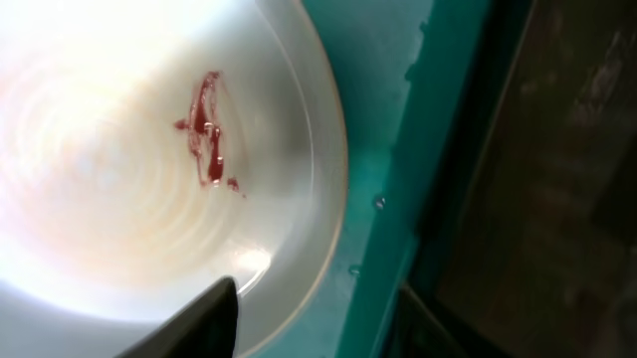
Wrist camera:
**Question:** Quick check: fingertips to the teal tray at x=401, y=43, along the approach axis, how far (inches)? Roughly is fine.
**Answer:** Approx. 2 inches

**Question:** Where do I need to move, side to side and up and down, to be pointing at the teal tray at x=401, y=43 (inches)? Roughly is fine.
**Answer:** Right: 1 inch, up: 3 inches

